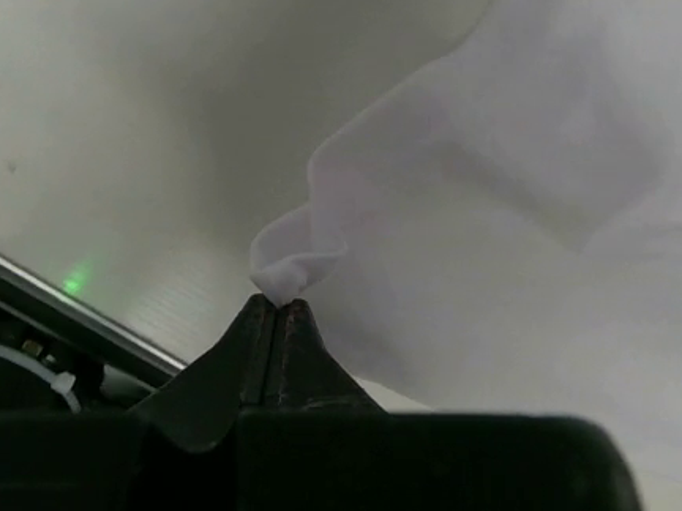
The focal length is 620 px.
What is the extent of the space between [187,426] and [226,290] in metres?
0.14

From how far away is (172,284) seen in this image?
0.21 metres

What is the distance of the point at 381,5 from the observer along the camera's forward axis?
0.13m

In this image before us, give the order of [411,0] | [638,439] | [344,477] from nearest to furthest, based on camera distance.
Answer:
1. [344,477]
2. [411,0]
3. [638,439]

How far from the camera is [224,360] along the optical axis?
0.332ft

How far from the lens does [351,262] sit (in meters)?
0.19

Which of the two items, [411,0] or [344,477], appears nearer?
[344,477]

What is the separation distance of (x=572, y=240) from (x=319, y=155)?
71 mm

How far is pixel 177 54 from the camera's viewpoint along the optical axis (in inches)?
5.91

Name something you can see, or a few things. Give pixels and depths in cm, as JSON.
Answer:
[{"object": "white tee", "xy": [567, 156], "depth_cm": 15.0}]

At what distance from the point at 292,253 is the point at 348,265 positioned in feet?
0.06

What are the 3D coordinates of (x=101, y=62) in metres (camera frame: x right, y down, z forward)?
(-0.062, -0.050, 0.156)

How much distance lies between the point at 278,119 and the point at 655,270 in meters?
0.11

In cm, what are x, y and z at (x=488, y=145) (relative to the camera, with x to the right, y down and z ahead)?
(3.5, -2.7, 15.2)

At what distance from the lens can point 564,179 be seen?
155 mm

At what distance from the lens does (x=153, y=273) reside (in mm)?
212

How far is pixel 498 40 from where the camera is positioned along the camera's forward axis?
13.4 cm
